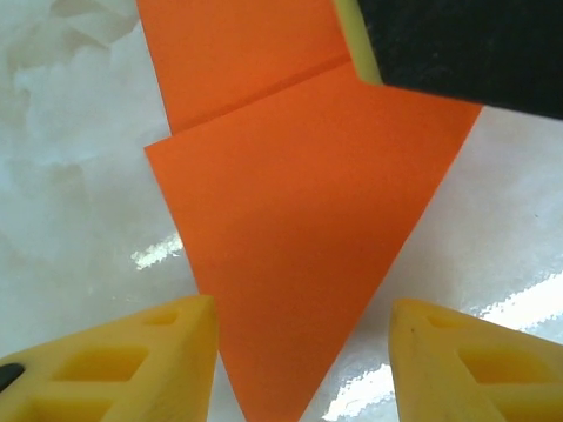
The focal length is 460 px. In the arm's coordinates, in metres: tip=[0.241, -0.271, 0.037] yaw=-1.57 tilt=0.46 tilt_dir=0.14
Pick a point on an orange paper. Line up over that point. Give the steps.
Orange paper: pixel (286, 218)
Spot straight below the gripper: (310, 282)
Offset right in the image: about -0.007 m
Offset up in the image: about 0.016 m
Image right, in the arm's axes = (cos(yaw), sin(yaw)) = (cos(-1.57), sin(-1.57)) = (0.001, -1.000)
Image up, in the arm's axes = (-sin(yaw), cos(yaw)) = (1.000, 0.001)
Move = offset right * image right + offset up * image up = -0.007 * (0.001, -1.000) + 0.016 * (1.000, 0.001) = (0.016, 0.007) m
Goal = tip + move = (0.241, -0.271) + (0.016, 0.007) = (0.257, -0.264) m
Length of the move = sqrt(0.016^2 + 0.007^2) = 0.017 m
Lined up before moving (within 0.02 m)? 0.017 < 0.02, so yes
